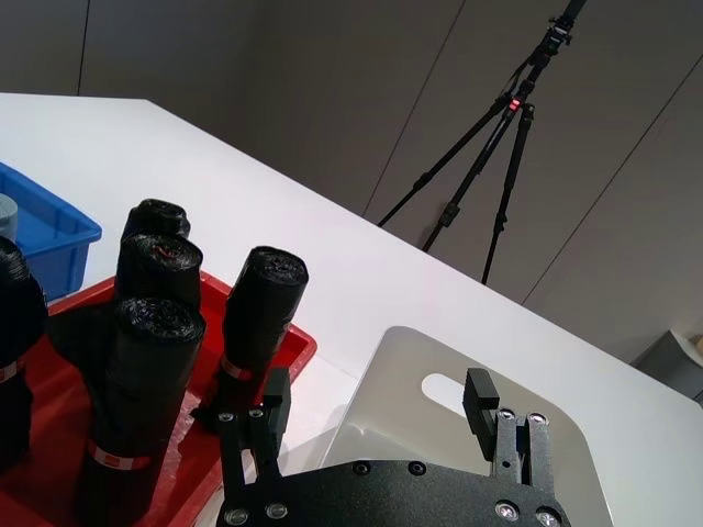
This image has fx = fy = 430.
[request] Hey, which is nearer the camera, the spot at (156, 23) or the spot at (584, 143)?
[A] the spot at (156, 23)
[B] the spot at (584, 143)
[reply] A
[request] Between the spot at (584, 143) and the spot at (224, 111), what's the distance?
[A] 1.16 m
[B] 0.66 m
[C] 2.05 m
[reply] C
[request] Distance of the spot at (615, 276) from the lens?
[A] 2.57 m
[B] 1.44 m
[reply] A
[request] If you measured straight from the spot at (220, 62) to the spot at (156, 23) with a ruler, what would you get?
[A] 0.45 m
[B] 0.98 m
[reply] A
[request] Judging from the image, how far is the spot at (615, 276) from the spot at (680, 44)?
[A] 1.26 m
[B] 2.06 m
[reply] A
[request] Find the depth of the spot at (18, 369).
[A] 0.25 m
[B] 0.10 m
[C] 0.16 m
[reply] A
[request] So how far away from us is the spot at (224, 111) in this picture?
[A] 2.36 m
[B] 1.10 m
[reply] A
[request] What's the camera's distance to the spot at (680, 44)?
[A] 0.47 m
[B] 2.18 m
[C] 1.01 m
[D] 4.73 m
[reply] B
